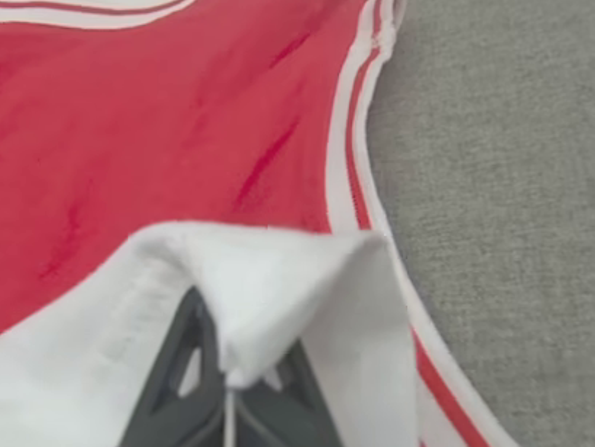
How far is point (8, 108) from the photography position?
0.247 m

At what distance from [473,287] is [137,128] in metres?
0.119

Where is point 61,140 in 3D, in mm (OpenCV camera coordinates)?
(-79, -28, 232)

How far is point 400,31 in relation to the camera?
225 millimetres

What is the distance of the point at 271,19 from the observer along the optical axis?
0.228 m

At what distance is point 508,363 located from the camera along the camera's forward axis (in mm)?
153

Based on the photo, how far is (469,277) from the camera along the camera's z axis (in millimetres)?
167

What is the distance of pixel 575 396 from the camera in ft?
0.479

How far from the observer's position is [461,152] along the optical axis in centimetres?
18.9

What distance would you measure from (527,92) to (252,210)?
0.078 m

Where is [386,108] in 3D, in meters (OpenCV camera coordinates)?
(0.024, -0.033, 0.207)

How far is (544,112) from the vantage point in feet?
0.618
